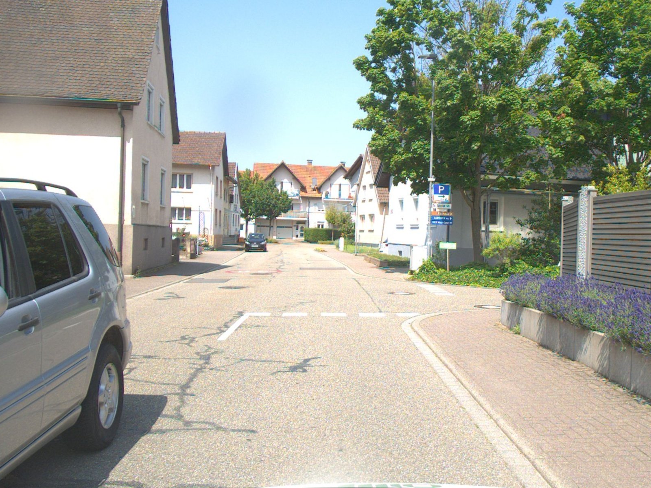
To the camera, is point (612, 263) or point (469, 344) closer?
point (612, 263)

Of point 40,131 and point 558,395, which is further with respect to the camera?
point 40,131

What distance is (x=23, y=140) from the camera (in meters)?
20.8

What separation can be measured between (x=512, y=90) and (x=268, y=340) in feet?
47.3

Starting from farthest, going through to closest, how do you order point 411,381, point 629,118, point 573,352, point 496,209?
point 496,209
point 629,118
point 573,352
point 411,381

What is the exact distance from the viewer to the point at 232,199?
72932 mm

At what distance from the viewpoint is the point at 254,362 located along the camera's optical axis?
312 inches

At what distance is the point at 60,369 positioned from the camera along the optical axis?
12.3ft

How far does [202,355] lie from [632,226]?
18.2 ft

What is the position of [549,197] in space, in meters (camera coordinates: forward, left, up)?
(27.79, -9.62, 1.92)

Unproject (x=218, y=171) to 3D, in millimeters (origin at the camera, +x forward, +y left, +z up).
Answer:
(54391, 8755, 5692)

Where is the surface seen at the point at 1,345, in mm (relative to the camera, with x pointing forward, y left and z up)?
(3120, 1504, -449)

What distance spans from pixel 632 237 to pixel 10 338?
23.2 feet

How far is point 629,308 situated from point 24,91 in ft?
65.1

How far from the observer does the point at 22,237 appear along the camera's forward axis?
12.8 ft

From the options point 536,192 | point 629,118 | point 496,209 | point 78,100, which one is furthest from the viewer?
point 496,209

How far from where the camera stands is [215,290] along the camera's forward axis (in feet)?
58.8

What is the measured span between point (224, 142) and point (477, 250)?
32.1 metres

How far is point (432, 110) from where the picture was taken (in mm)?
22071

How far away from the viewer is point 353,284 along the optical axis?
20094 millimetres

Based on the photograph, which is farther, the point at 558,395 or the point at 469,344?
the point at 469,344

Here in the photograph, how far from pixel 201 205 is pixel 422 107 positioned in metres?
30.8

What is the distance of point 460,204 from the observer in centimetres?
3039
